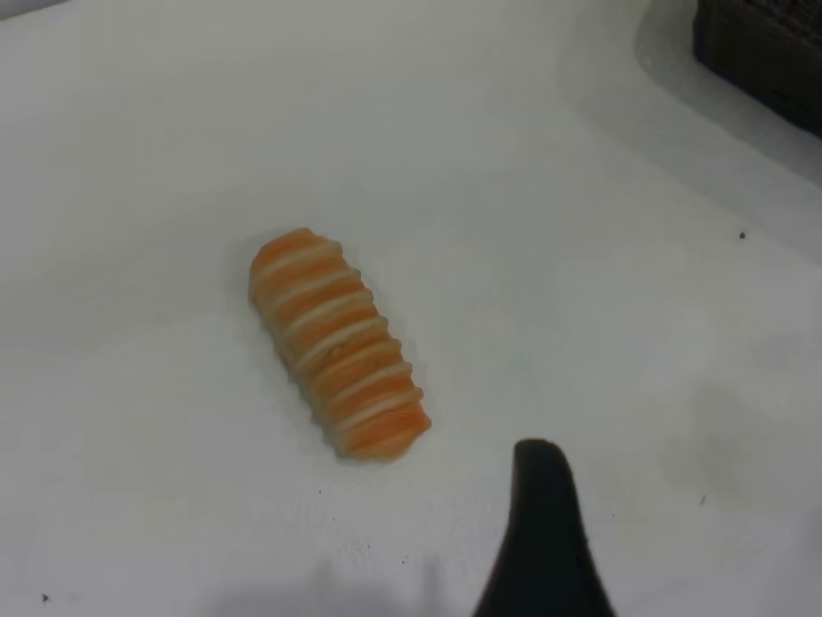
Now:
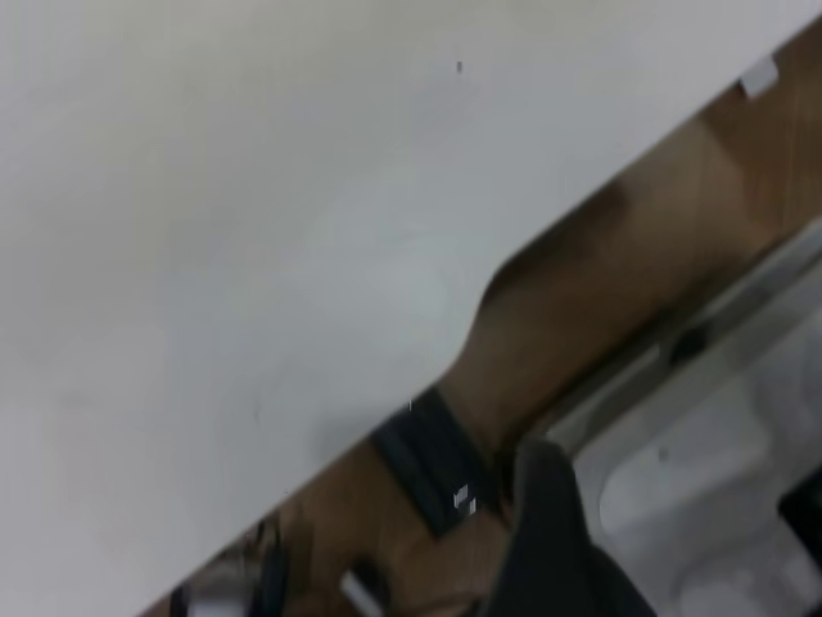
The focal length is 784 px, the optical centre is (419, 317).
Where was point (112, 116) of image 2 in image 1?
[278, 558]
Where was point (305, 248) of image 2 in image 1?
out of view
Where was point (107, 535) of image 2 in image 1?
out of view
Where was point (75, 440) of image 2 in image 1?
out of view
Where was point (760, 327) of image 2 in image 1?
out of view
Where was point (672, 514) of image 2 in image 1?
out of view
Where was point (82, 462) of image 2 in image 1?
out of view
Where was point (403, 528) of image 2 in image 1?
out of view
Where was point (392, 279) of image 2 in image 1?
out of view
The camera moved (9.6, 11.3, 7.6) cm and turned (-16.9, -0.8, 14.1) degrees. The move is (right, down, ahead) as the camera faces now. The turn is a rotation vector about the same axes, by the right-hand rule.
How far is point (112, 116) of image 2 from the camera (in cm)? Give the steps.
Same point in image 1: (278, 558)
Lens distortion: small
Without the rotation = (278, 558) rotated by (16.9, 0.8, -14.1) degrees = (328, 346)
Shift in y = 346 - 116 = 230 px
Pixels from centre = 346 - 317 = 29 px
Depth = (focal length * move down - pixels from centre * move ahead) / shift = (784 * 11.3 - 29 * 7.6) / 230 = (8859.2 - 220.4) / 230 = 8638.8 / 230 = 37.6 cm
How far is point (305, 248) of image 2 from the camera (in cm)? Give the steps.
Same point in image 1: out of view, so can't triangulate
Depth by eye ≈ 38.7 cm
